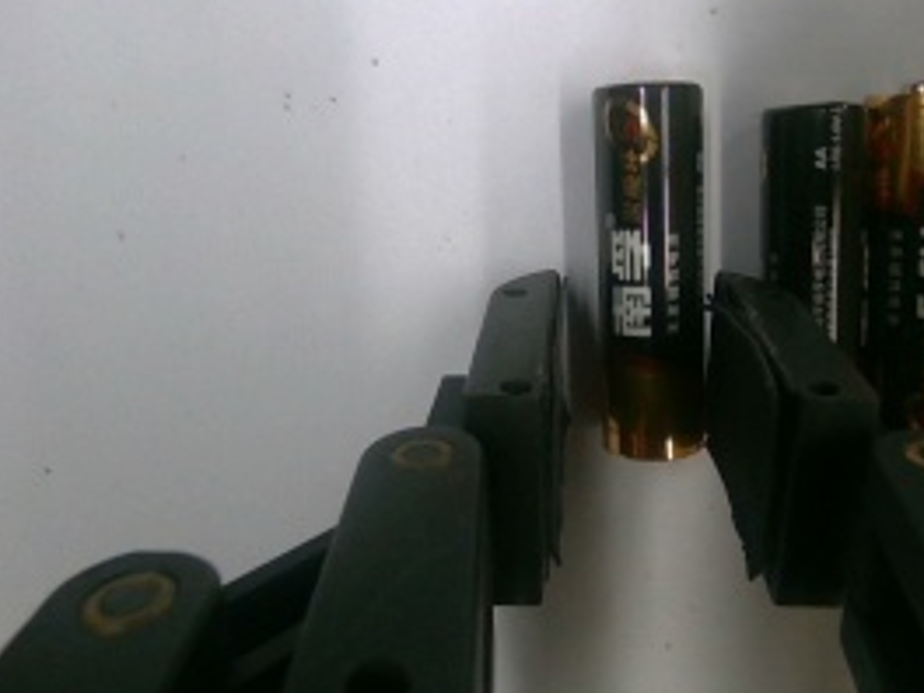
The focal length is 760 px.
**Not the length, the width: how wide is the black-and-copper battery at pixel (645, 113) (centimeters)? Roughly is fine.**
Around 1 cm, I'd say.

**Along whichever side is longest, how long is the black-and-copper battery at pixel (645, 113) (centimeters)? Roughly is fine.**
About 4 cm, I think.

